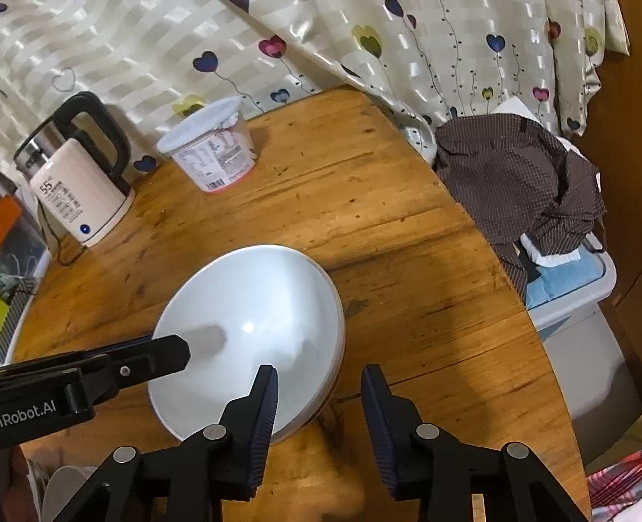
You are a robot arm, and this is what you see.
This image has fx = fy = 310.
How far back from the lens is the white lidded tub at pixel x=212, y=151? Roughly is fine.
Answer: 12 inches
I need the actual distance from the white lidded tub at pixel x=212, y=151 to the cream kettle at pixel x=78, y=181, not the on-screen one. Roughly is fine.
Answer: 11 inches
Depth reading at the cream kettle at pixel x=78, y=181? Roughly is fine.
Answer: 14 inches
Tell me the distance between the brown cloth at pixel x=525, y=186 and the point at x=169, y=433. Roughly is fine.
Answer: 23 inches
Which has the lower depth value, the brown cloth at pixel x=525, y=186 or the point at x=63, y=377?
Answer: The point at x=63, y=377
